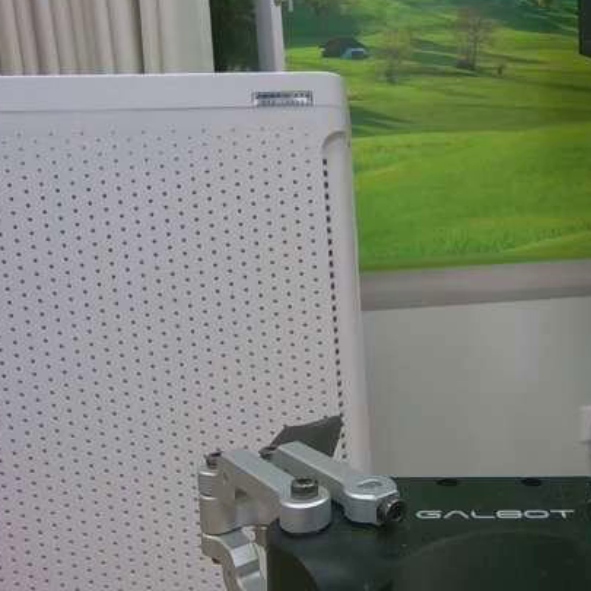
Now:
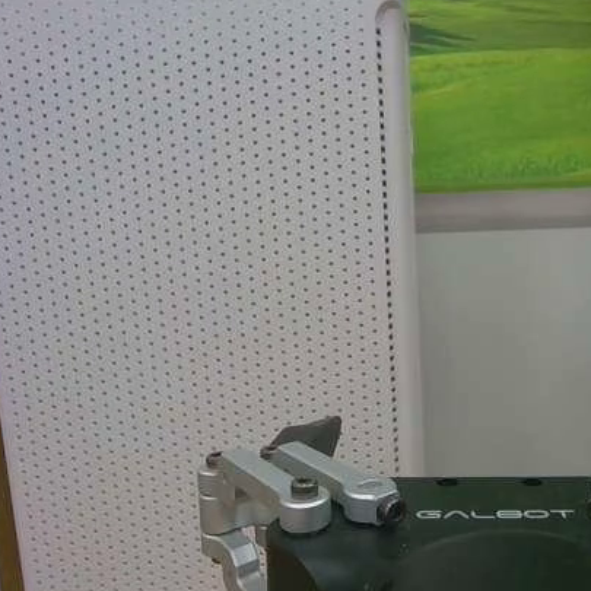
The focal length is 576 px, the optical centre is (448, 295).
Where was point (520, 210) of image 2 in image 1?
[461, 286]
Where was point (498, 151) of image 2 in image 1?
[439, 229]
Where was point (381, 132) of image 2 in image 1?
[329, 258]
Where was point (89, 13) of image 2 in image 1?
[19, 144]
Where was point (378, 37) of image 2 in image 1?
[325, 167]
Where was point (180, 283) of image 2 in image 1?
[122, 414]
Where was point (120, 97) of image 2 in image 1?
[54, 228]
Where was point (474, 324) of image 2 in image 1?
[420, 398]
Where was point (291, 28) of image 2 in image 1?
[235, 159]
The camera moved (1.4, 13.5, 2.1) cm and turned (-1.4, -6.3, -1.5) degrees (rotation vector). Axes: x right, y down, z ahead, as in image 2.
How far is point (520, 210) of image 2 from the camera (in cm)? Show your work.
In image 1: (461, 286)
Lens distortion: small
Without the rotation = (461, 286) rotated by (1.4, 6.3, 1.5) degrees = (525, 273)
Disparity in y = 273 - 210 = 63 px
Pixels from centre = 273 - 295 = -22 px
Depth = (focal length * move down - pixels from centre * move ahead) / disparity = (576 * 13.5 - (-22) * 2.1) / 63 = (7776 - (-46.2)) / 63 = 7822.2 / 63 = 124.2 cm
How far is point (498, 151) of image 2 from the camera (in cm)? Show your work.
In image 1: (439, 229)
Lens distortion: small
Without the rotation = (439, 229) rotated by (1.4, 6.3, 1.5) degrees = (504, 215)
Disparity in y = 215 - 151 = 64 px
Pixels from centre = 215 - 295 = -80 px
Depth = (focal length * move down - pixels from centre * move ahead) / disparity = (576 * 13.5 - (-80) * 2.1) / 64 = (7776 - (-168)) / 64 = 7944 / 64 = 124.1 cm
